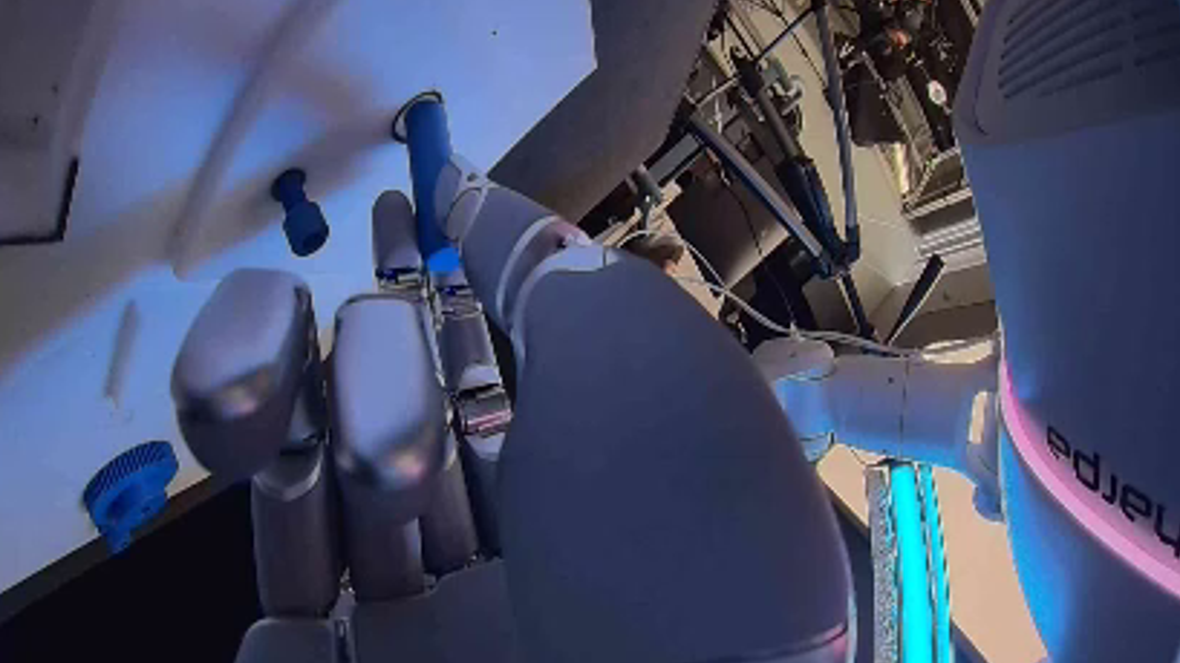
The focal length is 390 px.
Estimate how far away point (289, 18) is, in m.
0.07
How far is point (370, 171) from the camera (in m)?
0.14
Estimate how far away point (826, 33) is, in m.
0.46
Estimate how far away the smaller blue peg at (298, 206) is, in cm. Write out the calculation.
Physical span ≈ 2.4 cm
Edges: (286, 170), (314, 252)
Span in pixels = √((314 − 286)² + (252 − 170)²) = 87 px
Distance from the camera = focal length × physical span ÷ span in pixels = 390 × 2.4 ÷ 87 = 10.8 cm
